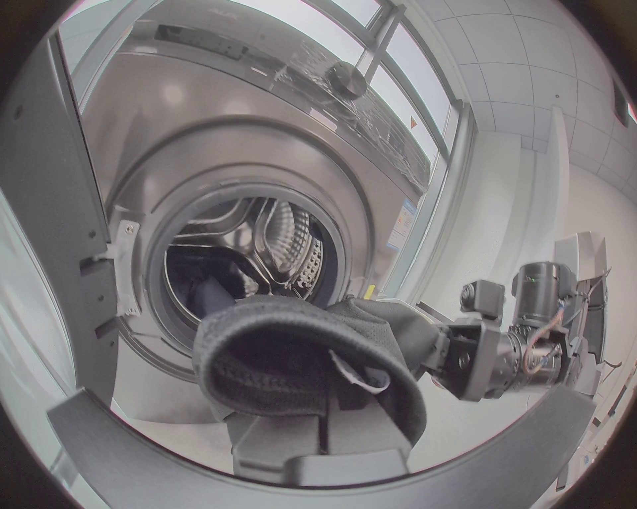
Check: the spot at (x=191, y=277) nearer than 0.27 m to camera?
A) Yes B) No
B)
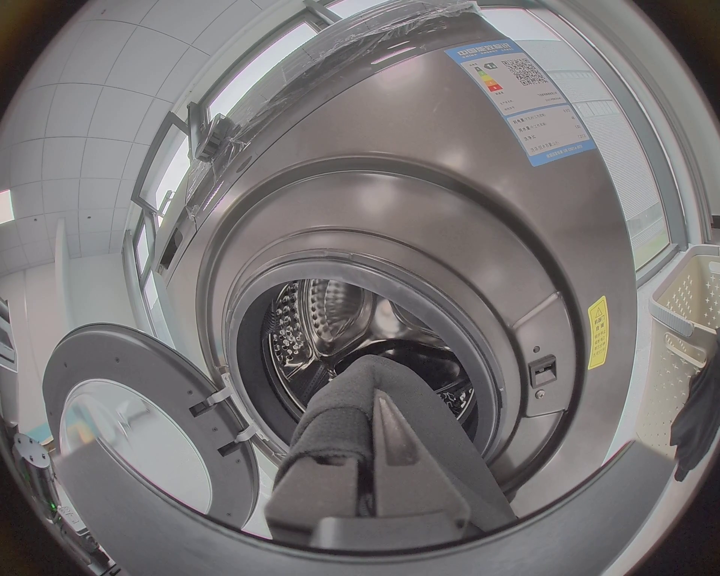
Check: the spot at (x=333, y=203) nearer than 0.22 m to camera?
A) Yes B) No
A)
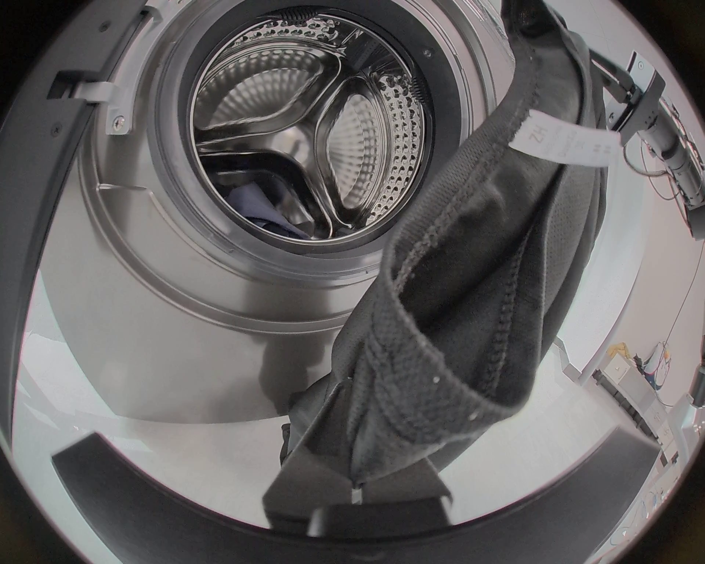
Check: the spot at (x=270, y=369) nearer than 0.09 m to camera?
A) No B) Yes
A)
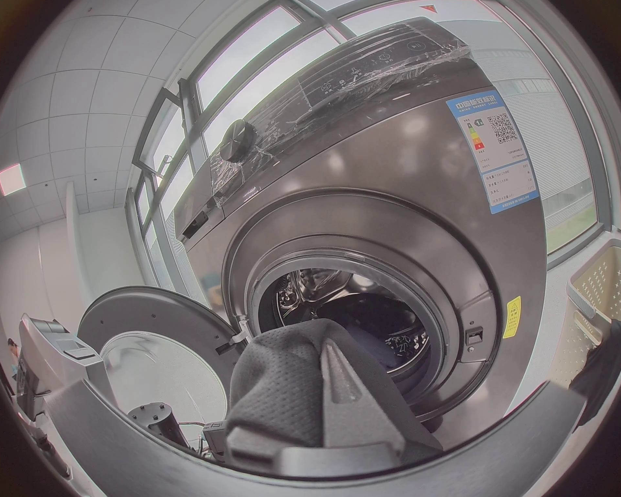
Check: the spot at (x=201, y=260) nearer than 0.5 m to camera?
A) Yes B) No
A)
